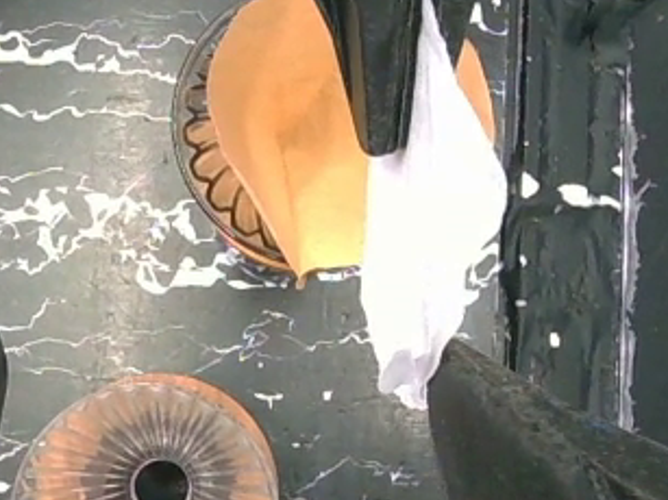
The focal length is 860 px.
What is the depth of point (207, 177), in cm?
31.9
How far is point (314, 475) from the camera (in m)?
0.495
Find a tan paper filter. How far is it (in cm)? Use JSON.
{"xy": [277, 105], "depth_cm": 34.8}
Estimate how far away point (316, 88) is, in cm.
35.1
